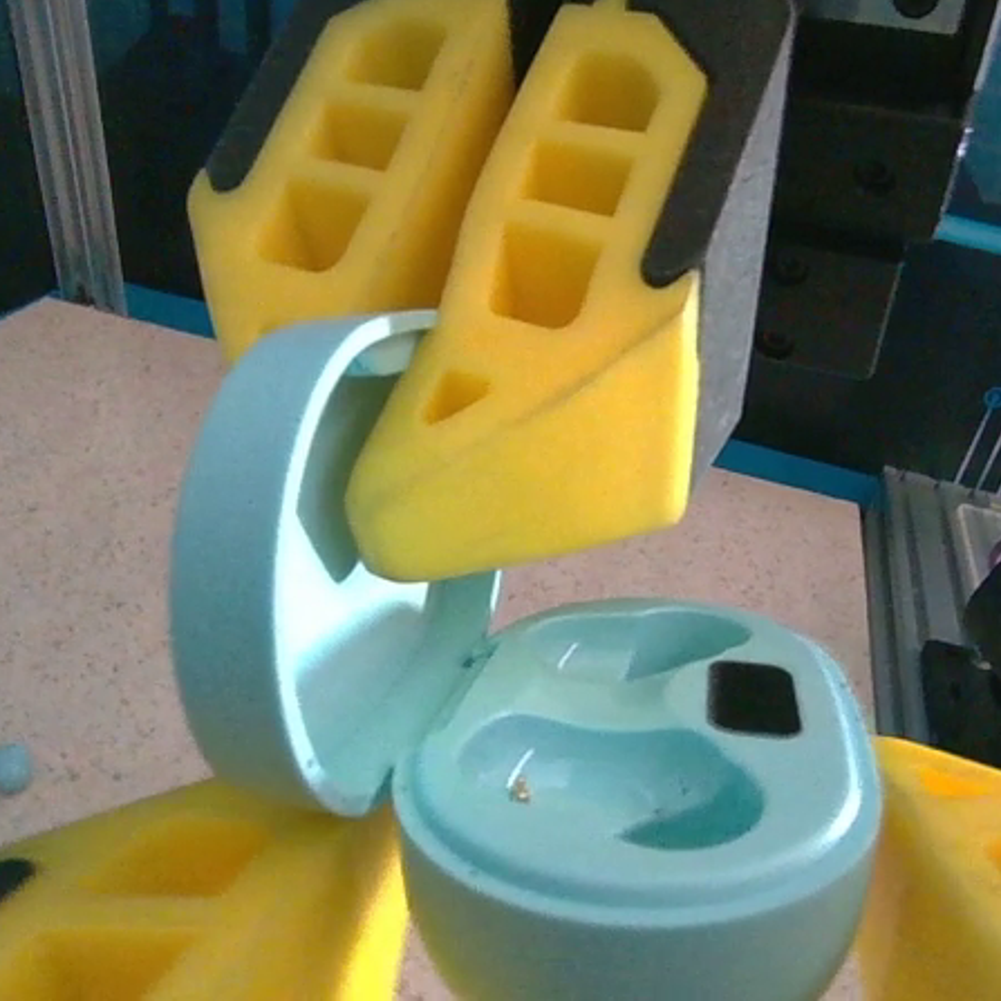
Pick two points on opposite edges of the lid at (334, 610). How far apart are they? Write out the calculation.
Physical size ≈ 3.7 cm
Opposite edges: (302, 326), (357, 813)
Size in the image = √((357 - 302)² + (813 - 326)²) = 490 px
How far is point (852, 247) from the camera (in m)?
0.13
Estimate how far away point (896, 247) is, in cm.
13.0
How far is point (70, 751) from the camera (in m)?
0.40
